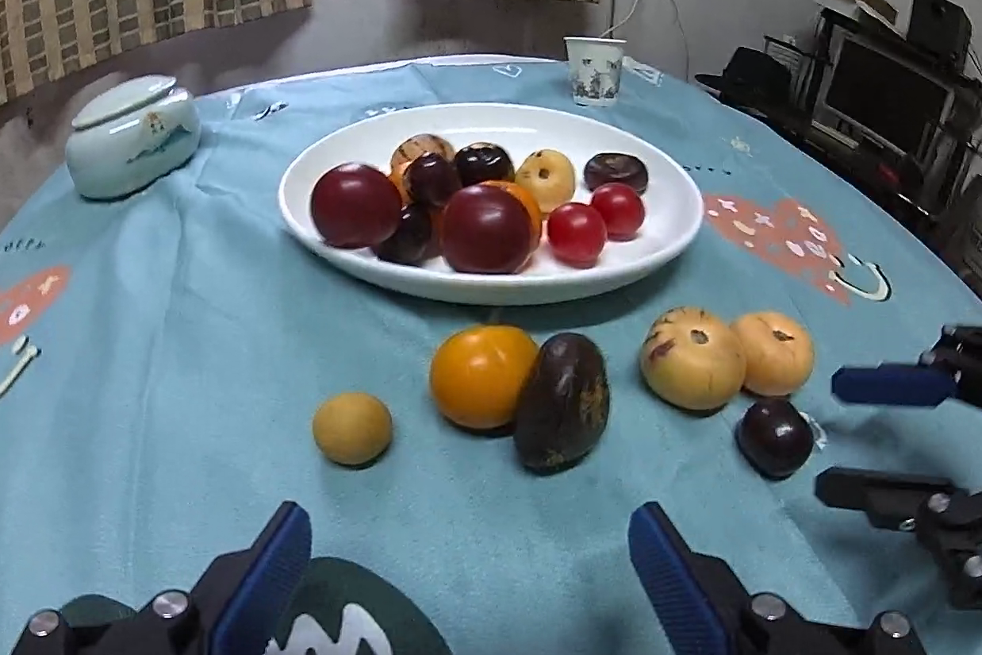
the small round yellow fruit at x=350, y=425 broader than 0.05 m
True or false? False.
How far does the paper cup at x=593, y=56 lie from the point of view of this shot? About 44.7 cm.
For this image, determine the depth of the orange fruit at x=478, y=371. About 16.1 cm.
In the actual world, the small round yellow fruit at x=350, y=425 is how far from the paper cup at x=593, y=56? About 50.4 cm.
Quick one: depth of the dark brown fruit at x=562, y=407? About 14.7 cm.
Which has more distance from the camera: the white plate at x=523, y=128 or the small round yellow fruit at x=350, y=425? The white plate.
